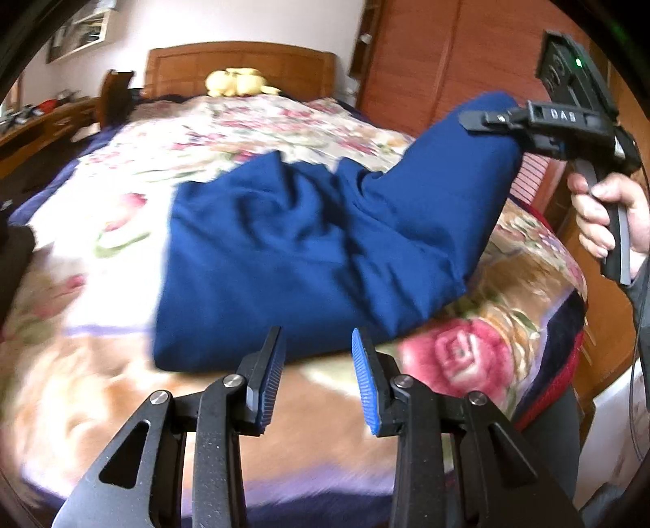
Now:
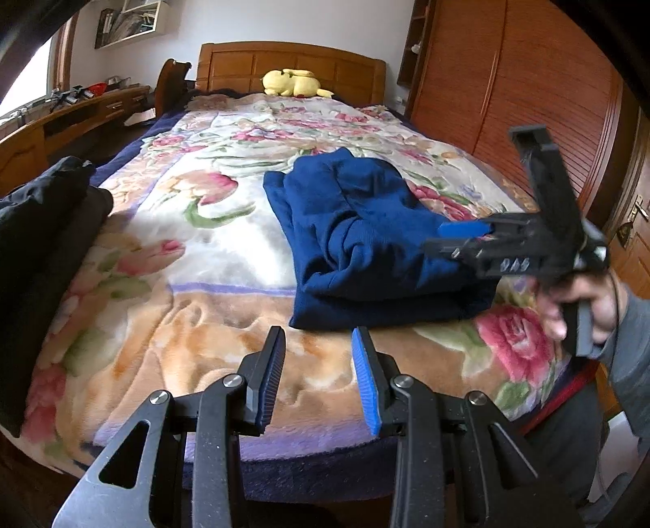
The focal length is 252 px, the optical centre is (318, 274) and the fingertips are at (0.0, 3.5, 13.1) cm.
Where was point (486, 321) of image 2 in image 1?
[416, 347]
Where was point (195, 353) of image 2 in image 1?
[71, 404]
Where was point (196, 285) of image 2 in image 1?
[86, 328]
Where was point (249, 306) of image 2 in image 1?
[124, 349]
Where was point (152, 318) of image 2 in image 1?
[47, 366]
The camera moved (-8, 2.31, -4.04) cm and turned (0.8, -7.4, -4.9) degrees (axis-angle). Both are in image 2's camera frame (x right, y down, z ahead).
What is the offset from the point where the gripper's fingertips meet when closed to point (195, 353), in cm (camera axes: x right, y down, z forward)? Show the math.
Match in image 1: (71, 404)
Lens distortion: too large to triangulate
Depth: about 14.6 cm
Right of the camera: about -8.1 cm
Down from the camera: about 5.2 cm
Offset = (right, down, depth) - fingertips = (-8.1, 5.2, 14.6) - (0.0, 3.5, 13.1) = (-8.1, 1.7, 1.5) cm
Between the fingers? no
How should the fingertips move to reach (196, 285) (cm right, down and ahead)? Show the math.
Match in image 1: (86, 328)
Lens distortion: too large to triangulate
Depth: about 21.7 cm
Right of the camera: about -11.5 cm
Down from the camera: about 1.1 cm
Offset = (right, down, depth) - fingertips = (-11.5, 1.1, 21.7) - (0.0, 3.5, 13.1) = (-11.5, -2.4, 8.6) cm
Between the fingers? no
